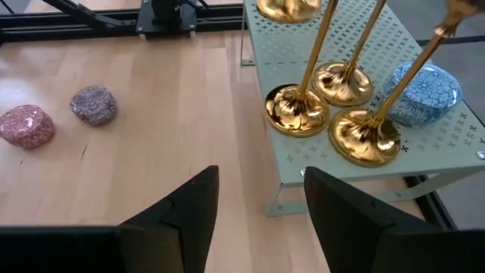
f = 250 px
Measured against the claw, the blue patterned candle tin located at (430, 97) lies right.
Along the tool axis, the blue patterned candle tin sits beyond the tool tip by 127 millimetres.
